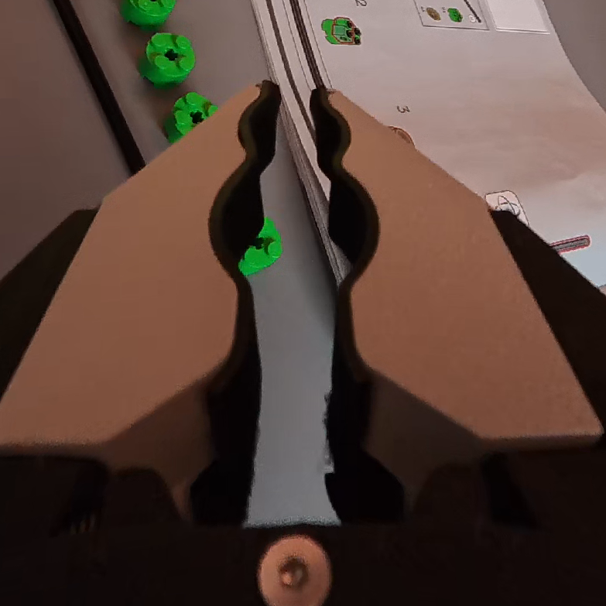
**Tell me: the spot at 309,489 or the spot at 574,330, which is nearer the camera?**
the spot at 574,330

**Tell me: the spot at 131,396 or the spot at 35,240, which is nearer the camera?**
the spot at 131,396

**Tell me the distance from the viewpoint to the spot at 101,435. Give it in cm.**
roughly 7.0 cm

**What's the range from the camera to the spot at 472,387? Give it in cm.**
roughly 7.4 cm

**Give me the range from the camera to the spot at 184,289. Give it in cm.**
roughly 8.4 cm

